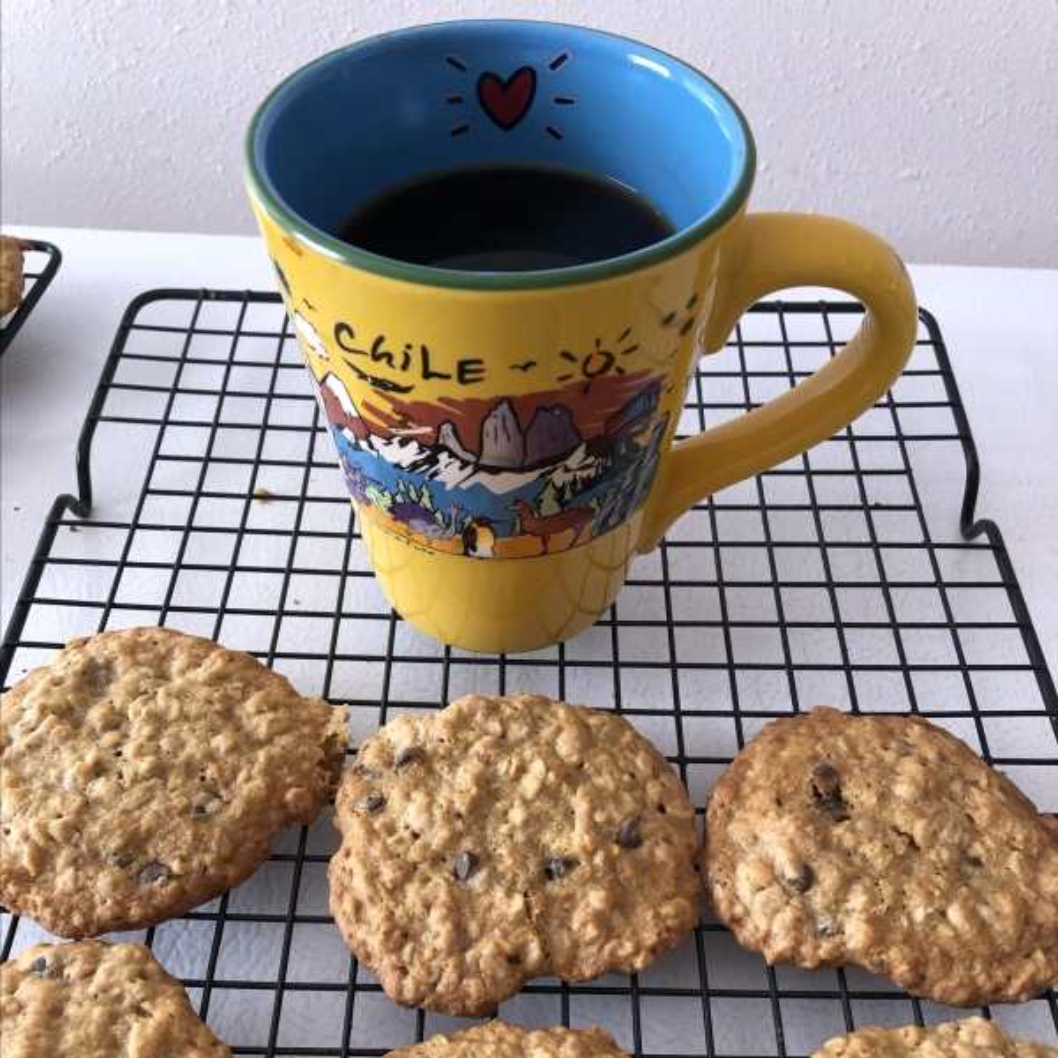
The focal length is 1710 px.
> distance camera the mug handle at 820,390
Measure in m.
0.345 meters
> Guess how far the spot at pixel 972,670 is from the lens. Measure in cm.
35.8 centimeters
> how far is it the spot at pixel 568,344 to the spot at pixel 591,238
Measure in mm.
47 millimeters
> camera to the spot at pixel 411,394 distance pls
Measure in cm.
29.8 centimeters
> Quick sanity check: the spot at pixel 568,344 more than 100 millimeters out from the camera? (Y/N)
Y
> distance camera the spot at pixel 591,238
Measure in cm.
32.8 centimeters
